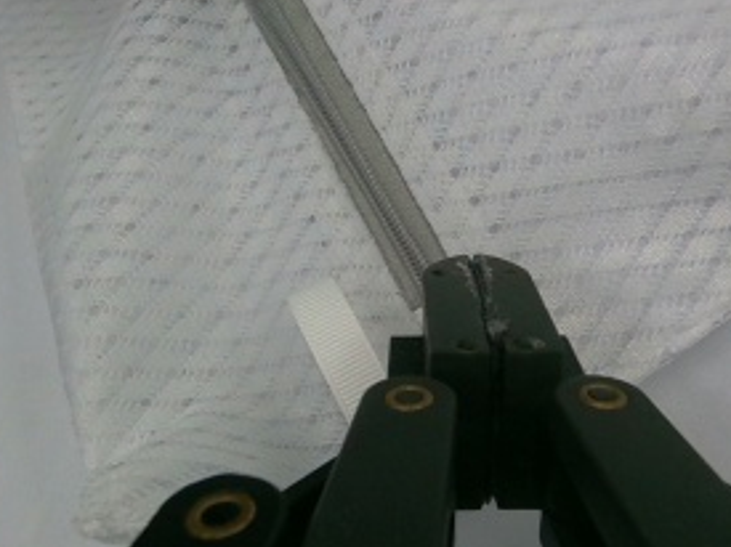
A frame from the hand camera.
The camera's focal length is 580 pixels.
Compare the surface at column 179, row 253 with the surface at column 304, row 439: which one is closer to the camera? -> The surface at column 304, row 439.
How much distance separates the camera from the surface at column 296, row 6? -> Approximately 0.156 meters.
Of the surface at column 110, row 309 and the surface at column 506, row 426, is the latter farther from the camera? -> No.
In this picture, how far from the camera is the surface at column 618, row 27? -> Approximately 0.125 meters.
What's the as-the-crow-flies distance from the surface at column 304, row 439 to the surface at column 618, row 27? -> Approximately 0.110 meters.
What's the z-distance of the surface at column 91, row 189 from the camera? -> Approximately 0.150 meters.
